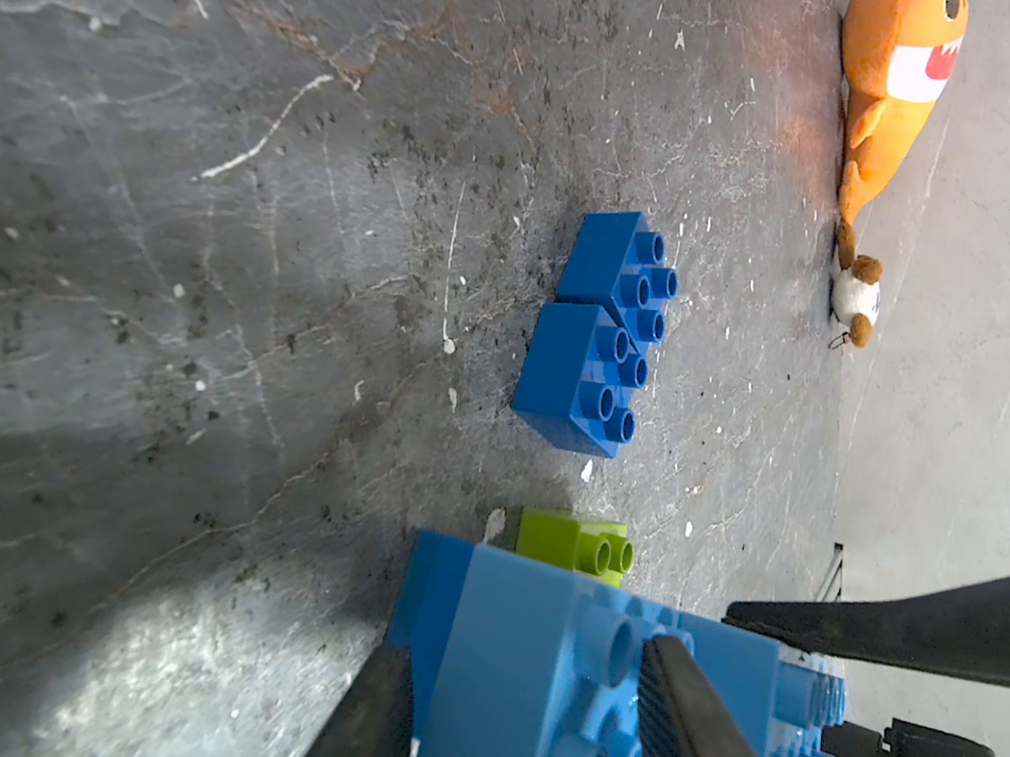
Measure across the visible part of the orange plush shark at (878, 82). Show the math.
Physical span ≈ 8.0 cm
Opposite edges: (845, 72), (935, 101)
Span in pixels = √((935 - 845)² + (101 - 72)²) = 95 px
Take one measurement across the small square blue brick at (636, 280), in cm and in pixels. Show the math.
Physical span ≈ 3.5 cm
Opposite edges: (571, 254), (673, 296)
Span in pixels = √((673 - 571)² + (296 - 254)²) = 110 px
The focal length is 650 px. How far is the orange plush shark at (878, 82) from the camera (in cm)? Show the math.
Depth = focal length · physical span / span in pixels = 650 · 8.0 / 95 = 54.7 cm
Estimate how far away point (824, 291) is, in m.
0.570
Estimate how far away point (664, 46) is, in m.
0.249
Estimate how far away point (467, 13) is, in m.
0.152
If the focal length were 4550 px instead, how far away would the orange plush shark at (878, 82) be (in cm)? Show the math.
Depth = focal length · physical span / span in pixels = 4550 · 8.0 / 95 = 383.2 cm
